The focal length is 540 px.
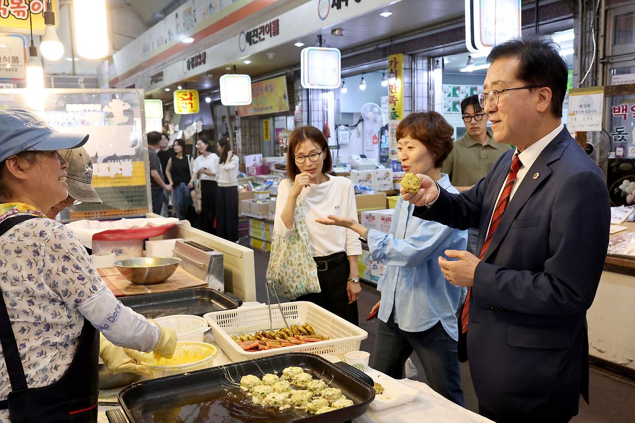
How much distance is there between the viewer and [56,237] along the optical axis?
51.6 inches

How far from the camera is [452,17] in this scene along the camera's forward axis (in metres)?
8.12

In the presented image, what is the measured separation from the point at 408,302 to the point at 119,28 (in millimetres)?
20061

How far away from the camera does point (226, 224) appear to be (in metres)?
9.20

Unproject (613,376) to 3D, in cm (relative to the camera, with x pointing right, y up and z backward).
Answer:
(212, -118, -386)

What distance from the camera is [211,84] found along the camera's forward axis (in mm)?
15945

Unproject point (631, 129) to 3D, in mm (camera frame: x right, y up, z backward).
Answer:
(3307, 861, -5680)

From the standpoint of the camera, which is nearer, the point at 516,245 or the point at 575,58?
the point at 516,245

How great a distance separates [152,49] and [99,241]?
13.3m

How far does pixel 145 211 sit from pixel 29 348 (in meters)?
3.40

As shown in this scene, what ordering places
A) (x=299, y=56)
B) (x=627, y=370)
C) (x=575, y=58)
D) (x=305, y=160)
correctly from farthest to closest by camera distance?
(x=299, y=56), (x=575, y=58), (x=627, y=370), (x=305, y=160)

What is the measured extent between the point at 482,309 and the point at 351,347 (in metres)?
0.51

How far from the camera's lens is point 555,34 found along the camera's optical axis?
29.0 ft

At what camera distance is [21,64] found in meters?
8.18

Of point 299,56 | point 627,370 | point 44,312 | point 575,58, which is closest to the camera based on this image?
point 44,312

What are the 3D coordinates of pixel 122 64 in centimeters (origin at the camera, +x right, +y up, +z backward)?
(-671, 507, -1856)

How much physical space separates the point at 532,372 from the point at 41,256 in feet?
4.69

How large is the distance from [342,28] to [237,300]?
6937 mm

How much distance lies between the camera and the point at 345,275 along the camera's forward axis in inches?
125

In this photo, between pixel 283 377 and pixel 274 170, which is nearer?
pixel 283 377

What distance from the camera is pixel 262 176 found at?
476 inches

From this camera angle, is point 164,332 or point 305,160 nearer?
point 164,332

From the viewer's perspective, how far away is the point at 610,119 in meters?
5.87
